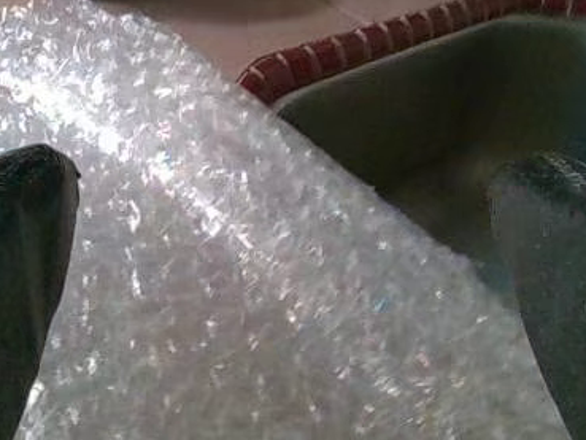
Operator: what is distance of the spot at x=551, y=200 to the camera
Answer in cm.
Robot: 8.6 cm
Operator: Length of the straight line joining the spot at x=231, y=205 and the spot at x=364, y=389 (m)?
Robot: 0.064 m
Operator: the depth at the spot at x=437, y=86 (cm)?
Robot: 41.0 cm
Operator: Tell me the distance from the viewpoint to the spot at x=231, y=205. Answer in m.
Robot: 0.181 m
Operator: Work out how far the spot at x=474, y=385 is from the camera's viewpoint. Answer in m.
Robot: 0.150 m
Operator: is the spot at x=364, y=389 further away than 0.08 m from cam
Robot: yes
